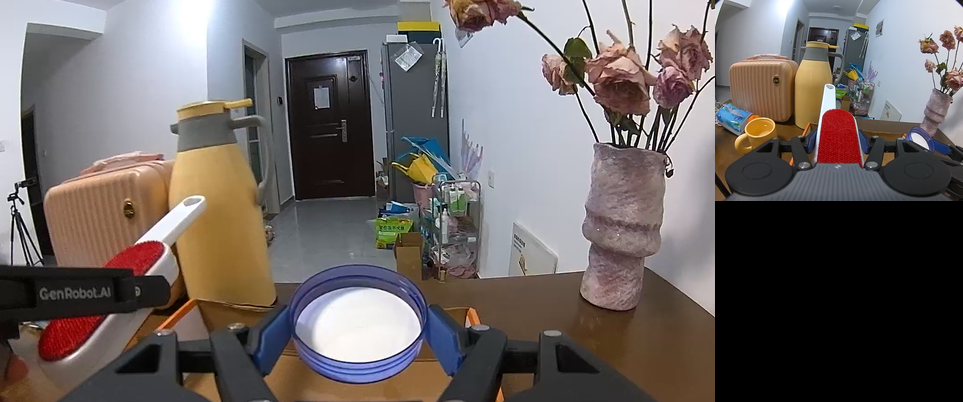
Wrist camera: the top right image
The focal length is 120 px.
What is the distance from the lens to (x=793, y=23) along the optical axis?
237.0 centimetres

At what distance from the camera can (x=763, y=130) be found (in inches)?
12.17

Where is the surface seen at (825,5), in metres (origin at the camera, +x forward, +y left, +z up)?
(2.706, 0.420, 3.142)

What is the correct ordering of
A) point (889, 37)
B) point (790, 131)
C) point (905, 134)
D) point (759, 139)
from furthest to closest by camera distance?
point (889, 37) > point (790, 131) > point (905, 134) > point (759, 139)

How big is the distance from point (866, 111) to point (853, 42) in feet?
5.767

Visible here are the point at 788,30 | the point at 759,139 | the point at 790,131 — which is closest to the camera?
the point at 759,139

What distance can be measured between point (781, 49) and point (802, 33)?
165.5cm

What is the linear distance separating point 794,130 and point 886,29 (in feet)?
6.504

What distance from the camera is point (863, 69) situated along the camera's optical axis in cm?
276.2

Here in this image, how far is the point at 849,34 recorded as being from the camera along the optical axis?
2540 mm

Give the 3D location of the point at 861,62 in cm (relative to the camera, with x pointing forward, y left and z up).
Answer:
(281.8, -59.6, 104.7)

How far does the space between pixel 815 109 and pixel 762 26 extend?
2930 millimetres

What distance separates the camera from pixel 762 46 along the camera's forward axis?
80.86 inches

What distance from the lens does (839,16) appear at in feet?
11.420

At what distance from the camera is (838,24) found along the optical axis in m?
3.782

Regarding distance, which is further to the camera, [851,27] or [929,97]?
[851,27]

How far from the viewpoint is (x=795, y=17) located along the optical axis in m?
2.346

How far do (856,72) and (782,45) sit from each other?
184.8 centimetres

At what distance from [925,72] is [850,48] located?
2250 millimetres

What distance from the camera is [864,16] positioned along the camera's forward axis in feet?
9.163

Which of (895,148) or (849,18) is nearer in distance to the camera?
(895,148)

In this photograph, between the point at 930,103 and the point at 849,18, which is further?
the point at 849,18

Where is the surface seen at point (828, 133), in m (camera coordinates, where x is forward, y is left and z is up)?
(0.123, 0.011, -0.033)
